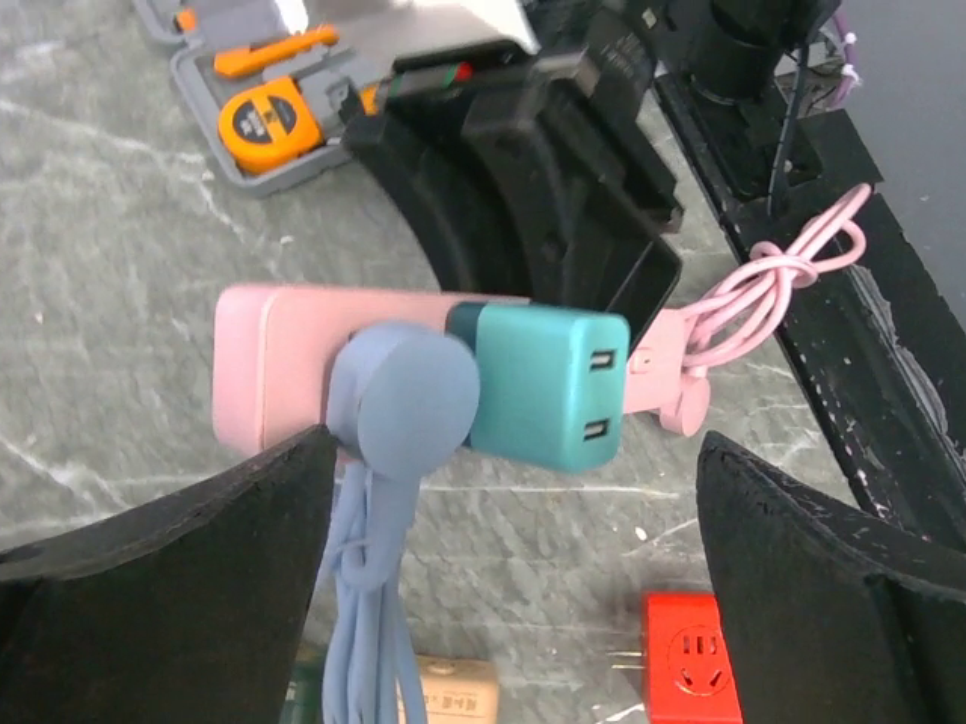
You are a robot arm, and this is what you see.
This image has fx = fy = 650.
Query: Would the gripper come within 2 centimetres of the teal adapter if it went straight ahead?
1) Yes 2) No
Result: 1
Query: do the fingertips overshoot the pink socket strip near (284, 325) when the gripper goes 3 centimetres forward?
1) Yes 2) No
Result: 1
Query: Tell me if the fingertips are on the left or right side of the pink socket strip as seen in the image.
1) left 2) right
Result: 2
